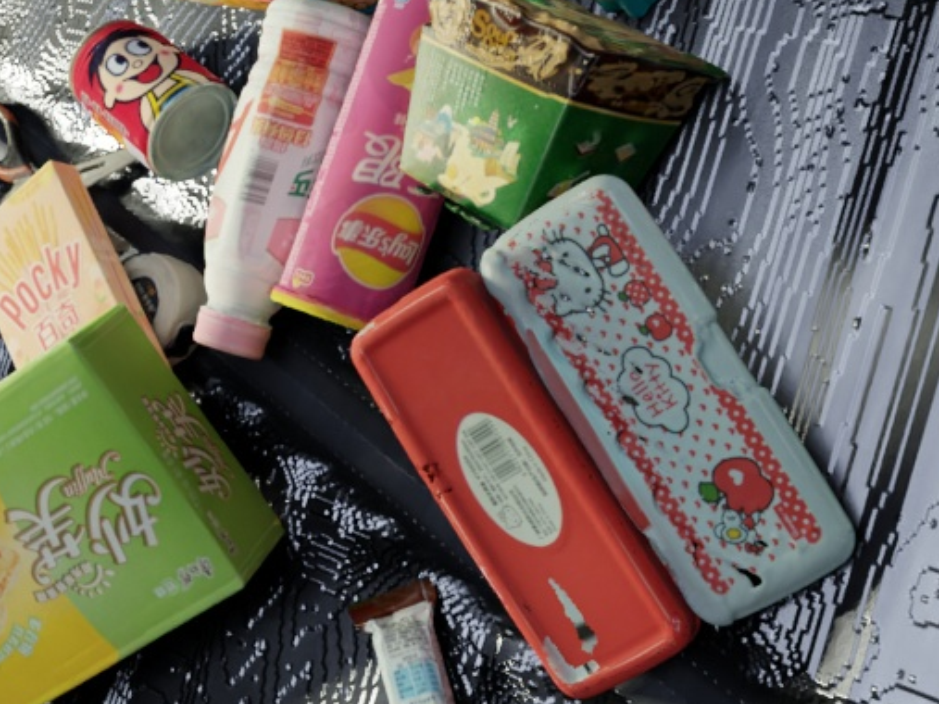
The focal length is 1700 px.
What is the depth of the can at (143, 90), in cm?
100.7
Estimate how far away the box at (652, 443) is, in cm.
76.8
